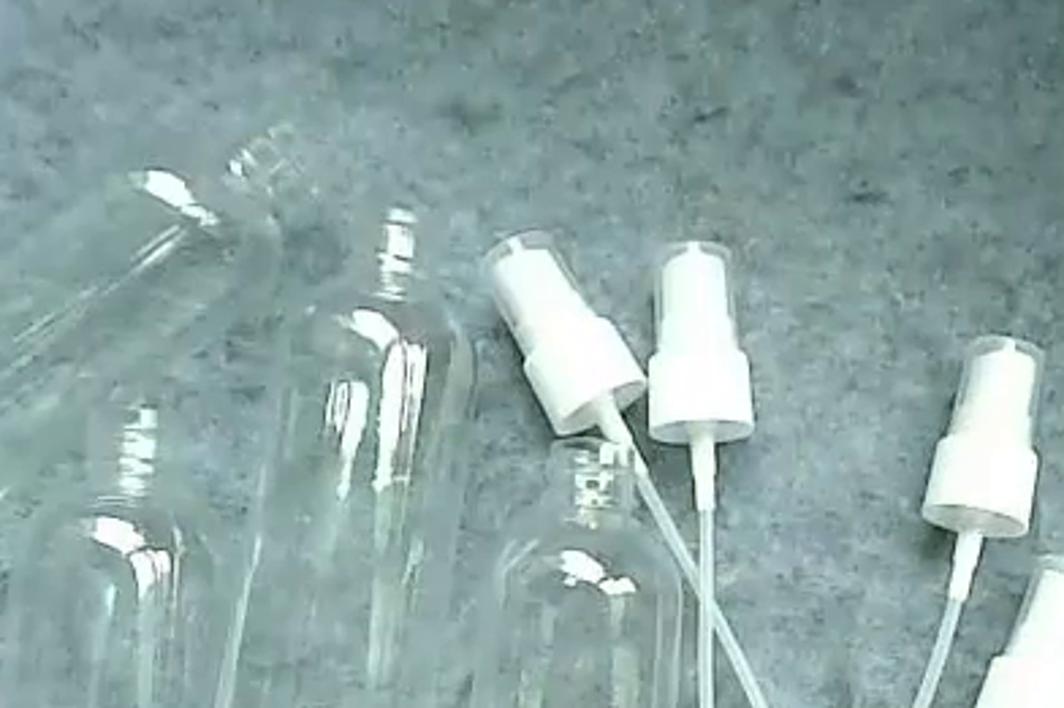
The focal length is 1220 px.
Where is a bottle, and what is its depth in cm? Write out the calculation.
Pixel: (337, 644)
Endpoints: (263, 462), (459, 493)
Size in pixels = √((459 − 263)² + (493 − 462)²) = 198 px
Real size ≈ 4.4 cm
Distance = focal length × real size / size in pixels = 1220 × 4.4 / 198 = 27.1 cm
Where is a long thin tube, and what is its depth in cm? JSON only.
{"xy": [970, 541], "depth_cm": 26.1}
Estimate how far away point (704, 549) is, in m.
0.271
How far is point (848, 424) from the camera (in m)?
0.277
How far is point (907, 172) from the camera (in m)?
0.287
